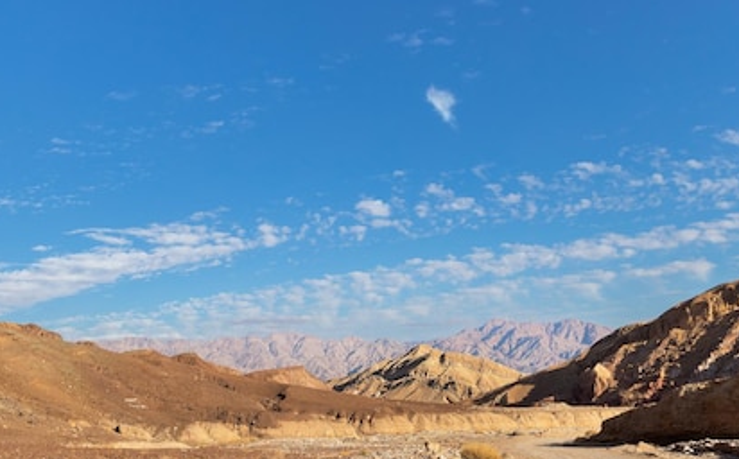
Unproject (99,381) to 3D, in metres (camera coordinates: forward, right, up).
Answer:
(73.67, -29.20, -16.39)

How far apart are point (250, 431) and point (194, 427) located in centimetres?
698

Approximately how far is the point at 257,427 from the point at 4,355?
87.4 feet

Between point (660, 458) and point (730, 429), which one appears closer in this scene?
point (660, 458)

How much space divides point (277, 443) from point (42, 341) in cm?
3120

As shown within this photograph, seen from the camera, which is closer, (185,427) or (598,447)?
(598,447)

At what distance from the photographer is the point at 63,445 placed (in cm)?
4413

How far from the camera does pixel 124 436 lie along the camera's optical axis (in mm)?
58761

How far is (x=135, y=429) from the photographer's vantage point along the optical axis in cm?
6299

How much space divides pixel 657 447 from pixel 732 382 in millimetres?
5597

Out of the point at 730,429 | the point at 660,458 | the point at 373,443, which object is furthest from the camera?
the point at 373,443

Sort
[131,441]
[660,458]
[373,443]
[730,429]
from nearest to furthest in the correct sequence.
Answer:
[660,458], [730,429], [131,441], [373,443]

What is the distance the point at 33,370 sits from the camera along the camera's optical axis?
2661 inches

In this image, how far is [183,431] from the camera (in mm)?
67171

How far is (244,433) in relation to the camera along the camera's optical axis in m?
72.7

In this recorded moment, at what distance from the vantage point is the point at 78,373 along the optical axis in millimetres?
72651

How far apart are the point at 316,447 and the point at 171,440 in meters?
14.6

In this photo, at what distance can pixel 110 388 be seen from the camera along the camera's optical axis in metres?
73.3

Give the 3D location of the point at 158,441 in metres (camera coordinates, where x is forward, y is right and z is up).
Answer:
(60.19, -18.54, -18.66)

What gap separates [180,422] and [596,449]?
43.6 meters

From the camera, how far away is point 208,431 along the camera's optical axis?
69.1 meters

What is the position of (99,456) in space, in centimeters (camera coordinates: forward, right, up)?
(3485, -1382, -1160)
